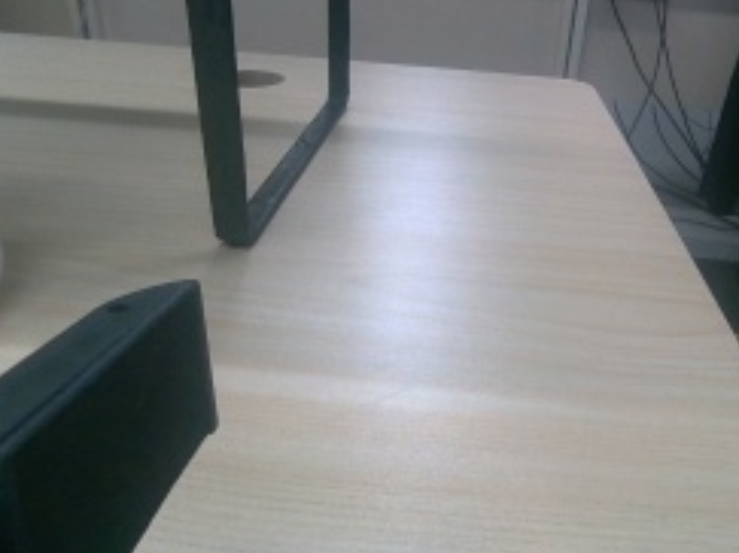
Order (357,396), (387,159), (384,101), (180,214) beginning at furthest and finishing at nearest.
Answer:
(384,101) > (387,159) > (180,214) > (357,396)

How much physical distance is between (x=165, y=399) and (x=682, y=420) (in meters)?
0.172

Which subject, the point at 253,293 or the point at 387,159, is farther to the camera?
the point at 387,159

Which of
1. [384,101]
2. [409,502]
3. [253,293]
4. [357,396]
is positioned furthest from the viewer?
[384,101]

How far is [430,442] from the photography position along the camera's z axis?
192mm

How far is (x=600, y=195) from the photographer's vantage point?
35.3cm

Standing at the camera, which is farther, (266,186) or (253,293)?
(266,186)

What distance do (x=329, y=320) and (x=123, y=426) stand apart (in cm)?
17.5

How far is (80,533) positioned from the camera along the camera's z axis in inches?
2.61

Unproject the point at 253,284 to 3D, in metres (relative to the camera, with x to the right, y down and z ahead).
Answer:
(-0.044, 0.003, 0.269)

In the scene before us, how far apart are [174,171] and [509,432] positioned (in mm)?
244

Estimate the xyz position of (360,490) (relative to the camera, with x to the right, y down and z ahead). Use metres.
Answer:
(-0.002, 0.056, 0.177)

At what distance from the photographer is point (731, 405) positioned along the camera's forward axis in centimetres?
20.5

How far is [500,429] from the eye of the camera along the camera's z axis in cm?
19.6

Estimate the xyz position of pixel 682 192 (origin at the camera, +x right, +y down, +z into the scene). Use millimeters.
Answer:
(736, -196, 1472)

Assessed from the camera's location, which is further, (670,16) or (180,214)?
(670,16)

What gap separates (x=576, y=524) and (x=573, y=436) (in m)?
0.033

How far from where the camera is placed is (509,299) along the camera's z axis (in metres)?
0.261

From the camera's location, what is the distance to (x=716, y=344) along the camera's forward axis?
234mm

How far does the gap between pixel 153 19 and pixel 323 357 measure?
169.8cm

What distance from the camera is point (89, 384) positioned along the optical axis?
6.8 cm

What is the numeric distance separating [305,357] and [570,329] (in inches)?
3.81

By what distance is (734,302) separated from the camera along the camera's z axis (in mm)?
1278
